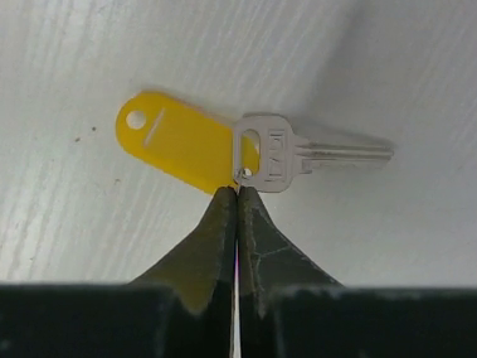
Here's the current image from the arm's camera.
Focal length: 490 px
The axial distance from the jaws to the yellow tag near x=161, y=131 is 0.023 metres.
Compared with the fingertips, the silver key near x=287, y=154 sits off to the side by 0.016 metres right.
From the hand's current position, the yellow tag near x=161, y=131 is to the left.
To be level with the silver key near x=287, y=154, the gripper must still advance 0.016 metres.
